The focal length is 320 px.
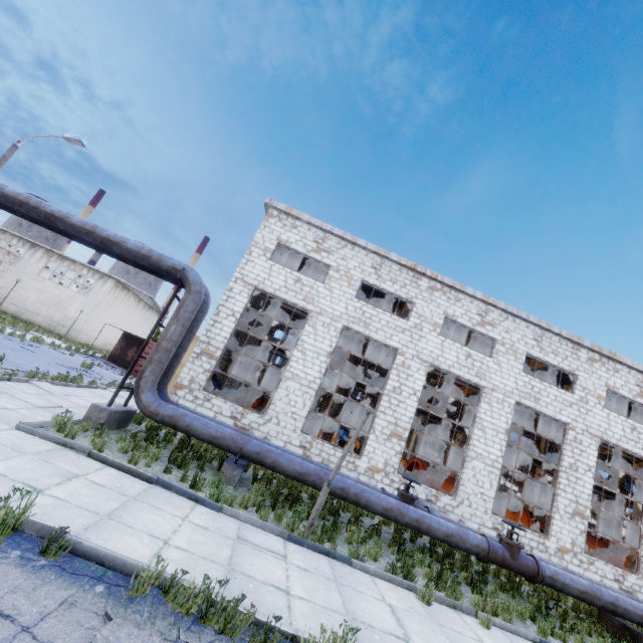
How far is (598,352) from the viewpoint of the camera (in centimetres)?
1639

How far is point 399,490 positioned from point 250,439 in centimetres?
520

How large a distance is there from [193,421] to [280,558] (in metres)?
4.57

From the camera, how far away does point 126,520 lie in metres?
4.96

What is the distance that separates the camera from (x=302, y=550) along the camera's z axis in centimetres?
667

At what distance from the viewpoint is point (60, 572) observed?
3.45 m

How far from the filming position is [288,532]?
267 inches

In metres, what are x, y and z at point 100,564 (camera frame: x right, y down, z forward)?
(-2.60, 2.86, 3.79)

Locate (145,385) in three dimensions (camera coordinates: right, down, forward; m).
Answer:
(-5.02, 1.82, 9.16)

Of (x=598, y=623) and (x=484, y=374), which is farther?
(x=484, y=374)

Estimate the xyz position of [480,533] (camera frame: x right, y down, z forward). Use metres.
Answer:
(4.88, 6.51, 9.84)

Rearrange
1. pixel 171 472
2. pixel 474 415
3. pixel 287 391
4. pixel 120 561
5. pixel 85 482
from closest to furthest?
1. pixel 120 561
2. pixel 85 482
3. pixel 171 472
4. pixel 287 391
5. pixel 474 415

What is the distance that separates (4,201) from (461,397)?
1437 inches

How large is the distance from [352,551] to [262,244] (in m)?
12.6

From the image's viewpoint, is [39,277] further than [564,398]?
Yes

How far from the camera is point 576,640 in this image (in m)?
8.08

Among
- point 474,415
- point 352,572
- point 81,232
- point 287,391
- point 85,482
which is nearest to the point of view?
point 85,482

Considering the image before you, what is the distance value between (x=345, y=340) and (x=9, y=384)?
83.7ft

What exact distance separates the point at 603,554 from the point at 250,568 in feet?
71.3

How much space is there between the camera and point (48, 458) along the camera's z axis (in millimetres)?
5906

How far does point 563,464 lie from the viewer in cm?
1491

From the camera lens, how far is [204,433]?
9.05 metres

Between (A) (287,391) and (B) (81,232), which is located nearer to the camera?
(B) (81,232)
